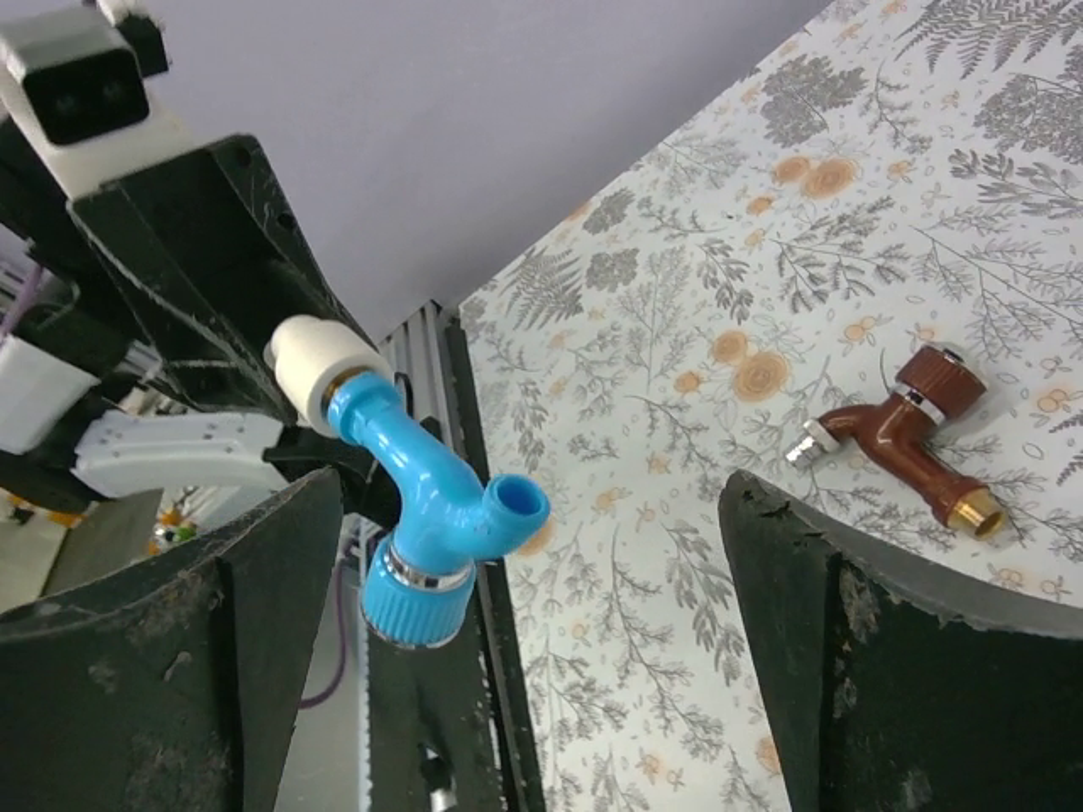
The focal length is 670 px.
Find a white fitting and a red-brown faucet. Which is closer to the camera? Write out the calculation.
White fitting: pixel (310, 351), depth ≈ 25.1 cm
Red-brown faucet: pixel (934, 393), depth ≈ 33.8 cm
Compare the depths: 25.1 < 33.8
Closer: white fitting
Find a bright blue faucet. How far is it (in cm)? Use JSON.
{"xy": [461, 523], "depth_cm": 20.7}
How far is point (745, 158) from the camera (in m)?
0.588
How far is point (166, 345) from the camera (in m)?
0.291
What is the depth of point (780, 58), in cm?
63.6
